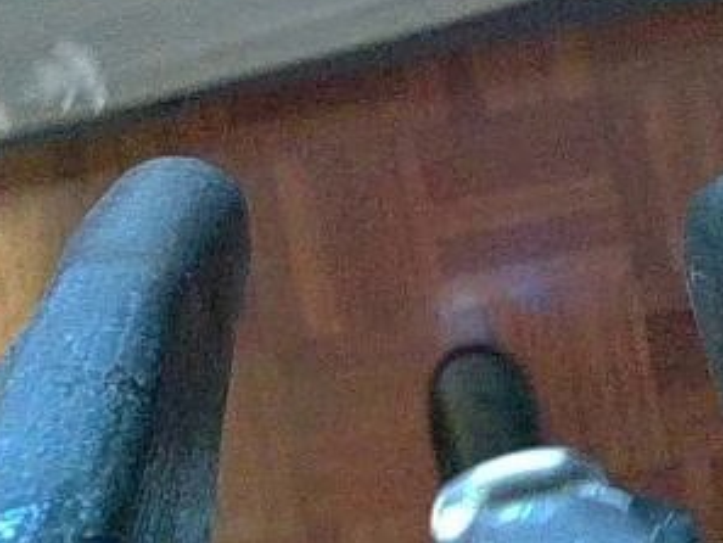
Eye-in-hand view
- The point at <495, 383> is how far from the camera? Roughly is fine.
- 67 cm or so.
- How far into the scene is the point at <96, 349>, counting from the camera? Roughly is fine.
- Roughly 7 cm from the viewpoint.
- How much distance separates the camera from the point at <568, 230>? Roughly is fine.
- Close to 68 cm.
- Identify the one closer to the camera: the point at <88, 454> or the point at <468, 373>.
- The point at <88, 454> is in front.
